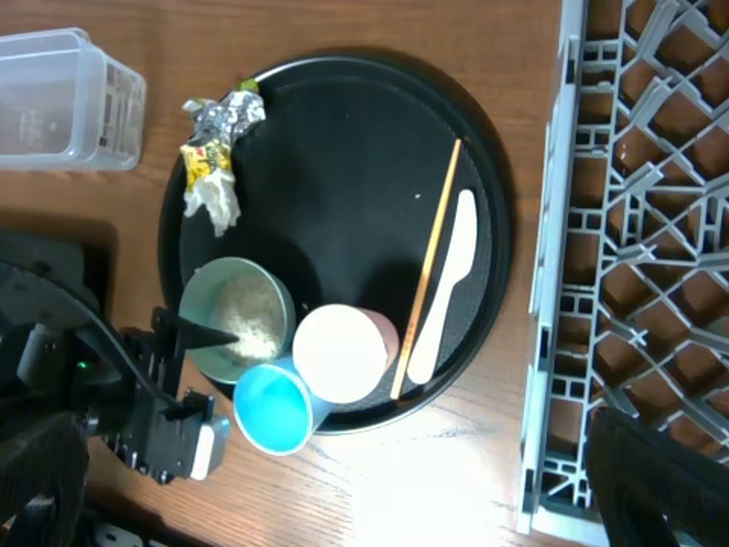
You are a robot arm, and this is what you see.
From the viewpoint of this photo, the spot at (248, 187) is 509 mm away.
The distance from the camera to the spot at (132, 82) exceeds that to the spot at (471, 268) by 93 mm.
The depth at the spot at (696, 277) is 387 mm.
